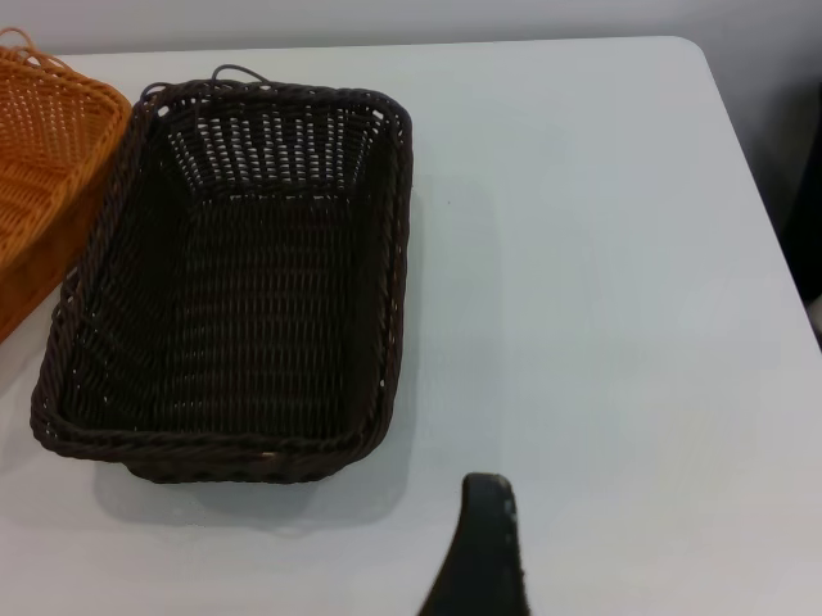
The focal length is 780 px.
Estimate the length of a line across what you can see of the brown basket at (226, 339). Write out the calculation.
True size ≈ 21.3 cm
Opposite edges: (82, 258), (402, 307)
Apparent size = √((402 - 82)² + (307 - 258)²) = 324 px
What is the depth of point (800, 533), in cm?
48.3
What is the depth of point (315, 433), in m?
0.531
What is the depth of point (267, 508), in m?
0.503
